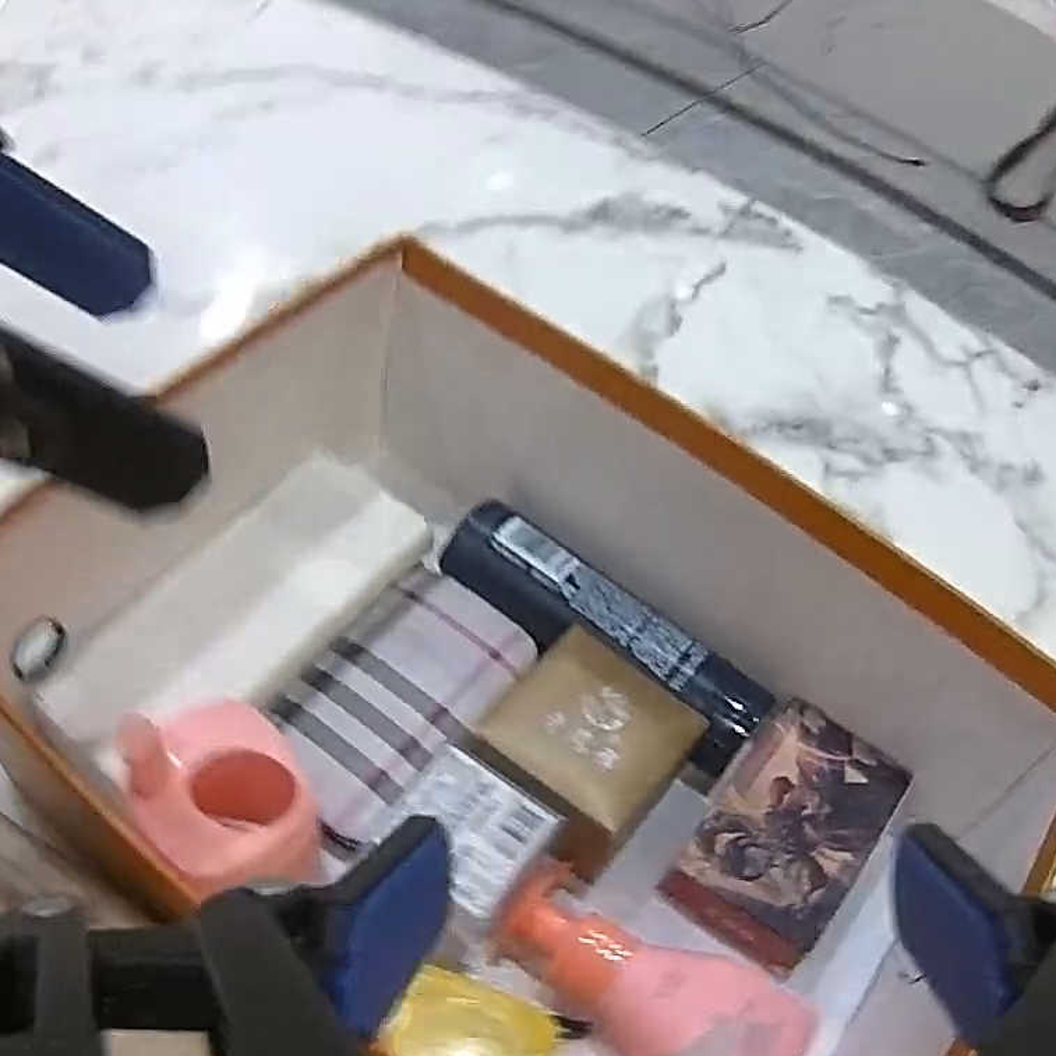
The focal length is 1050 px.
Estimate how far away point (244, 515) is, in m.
0.37
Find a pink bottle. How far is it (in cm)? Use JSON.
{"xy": [649, 998], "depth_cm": 30.1}
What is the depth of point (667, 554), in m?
0.38
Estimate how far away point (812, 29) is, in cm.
162.3
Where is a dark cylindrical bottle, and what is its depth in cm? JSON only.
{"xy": [501, 557], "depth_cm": 38.8}
